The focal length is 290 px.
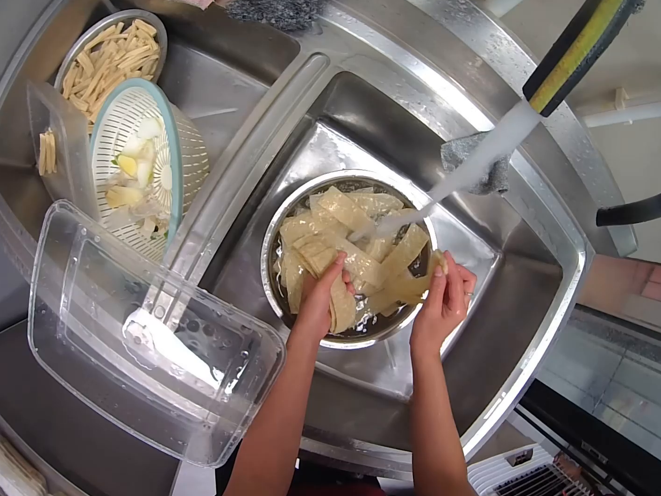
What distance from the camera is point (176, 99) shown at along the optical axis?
1.446 feet

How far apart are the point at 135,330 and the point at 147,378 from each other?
6.8cm

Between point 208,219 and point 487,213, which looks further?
point 487,213

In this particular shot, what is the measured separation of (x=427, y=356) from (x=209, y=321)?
26.2 centimetres

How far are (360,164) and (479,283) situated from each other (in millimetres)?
399

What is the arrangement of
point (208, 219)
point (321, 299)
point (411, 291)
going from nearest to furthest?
point (208, 219)
point (321, 299)
point (411, 291)

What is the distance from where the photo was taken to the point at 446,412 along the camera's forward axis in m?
0.305

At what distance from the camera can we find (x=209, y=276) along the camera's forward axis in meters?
0.463

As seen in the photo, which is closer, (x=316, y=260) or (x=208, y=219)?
(x=208, y=219)

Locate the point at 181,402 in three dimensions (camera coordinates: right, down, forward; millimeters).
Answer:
(-190, 201, 295)

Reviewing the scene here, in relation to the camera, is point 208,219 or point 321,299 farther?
point 321,299

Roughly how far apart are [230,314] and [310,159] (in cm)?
31.5

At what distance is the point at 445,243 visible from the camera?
0.556m

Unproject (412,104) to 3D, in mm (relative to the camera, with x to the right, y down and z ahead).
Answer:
(99, -172, 305)

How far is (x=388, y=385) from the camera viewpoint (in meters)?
0.567

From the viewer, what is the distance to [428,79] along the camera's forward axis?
303mm

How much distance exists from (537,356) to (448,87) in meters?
0.475

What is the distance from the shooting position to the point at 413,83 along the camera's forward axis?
0.302 meters

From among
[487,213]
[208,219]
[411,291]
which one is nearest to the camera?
[208,219]

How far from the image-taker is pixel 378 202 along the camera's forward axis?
1.448ft

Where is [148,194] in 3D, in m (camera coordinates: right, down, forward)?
(-0.317, -0.091, 0.420)

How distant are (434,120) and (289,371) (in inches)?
13.84

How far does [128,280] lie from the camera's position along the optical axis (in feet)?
0.878
